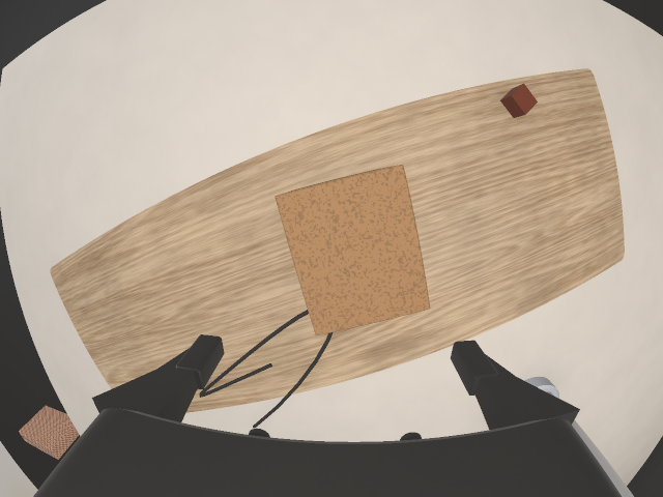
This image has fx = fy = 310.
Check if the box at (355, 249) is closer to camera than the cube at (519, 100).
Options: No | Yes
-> Yes
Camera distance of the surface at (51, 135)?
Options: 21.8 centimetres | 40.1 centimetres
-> 21.8 centimetres
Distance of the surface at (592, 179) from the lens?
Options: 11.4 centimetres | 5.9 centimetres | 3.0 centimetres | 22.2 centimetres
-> 22.2 centimetres
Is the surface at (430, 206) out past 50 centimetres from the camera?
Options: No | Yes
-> No
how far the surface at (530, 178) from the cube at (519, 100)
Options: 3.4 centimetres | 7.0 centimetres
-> 7.0 centimetres
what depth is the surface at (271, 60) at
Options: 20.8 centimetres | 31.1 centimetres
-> 20.8 centimetres
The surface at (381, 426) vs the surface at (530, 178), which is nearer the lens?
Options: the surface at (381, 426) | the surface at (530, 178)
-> the surface at (530, 178)
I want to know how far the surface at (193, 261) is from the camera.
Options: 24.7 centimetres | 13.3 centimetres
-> 24.7 centimetres
